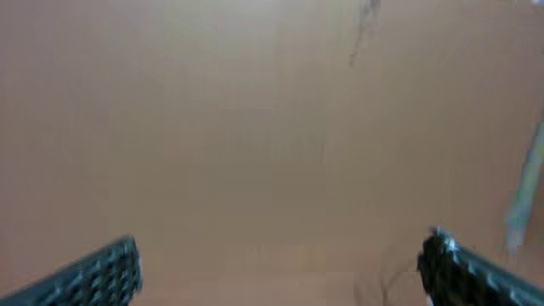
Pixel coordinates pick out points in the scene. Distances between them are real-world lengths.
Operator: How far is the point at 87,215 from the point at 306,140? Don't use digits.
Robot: twenty inches
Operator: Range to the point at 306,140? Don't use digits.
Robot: twenty-six inches
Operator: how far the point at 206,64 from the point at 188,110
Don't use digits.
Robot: four inches
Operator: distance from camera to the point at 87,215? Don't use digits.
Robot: twenty-three inches
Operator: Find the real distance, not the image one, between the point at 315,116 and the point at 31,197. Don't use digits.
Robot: twenty-four inches
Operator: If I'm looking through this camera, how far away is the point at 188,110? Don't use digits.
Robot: twenty-three inches
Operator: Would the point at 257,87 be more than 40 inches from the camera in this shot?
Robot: no
